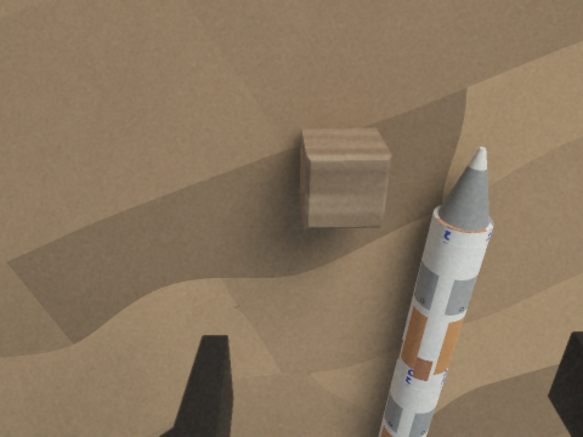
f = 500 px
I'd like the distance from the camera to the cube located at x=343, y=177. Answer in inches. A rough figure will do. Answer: 5in
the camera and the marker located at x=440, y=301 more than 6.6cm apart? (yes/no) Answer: yes
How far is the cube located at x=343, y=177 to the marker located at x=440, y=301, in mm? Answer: 54mm
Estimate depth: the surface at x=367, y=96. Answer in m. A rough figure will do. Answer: 0.13m
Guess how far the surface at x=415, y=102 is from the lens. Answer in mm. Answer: 133mm
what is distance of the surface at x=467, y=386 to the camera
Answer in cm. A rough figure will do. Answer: 19cm
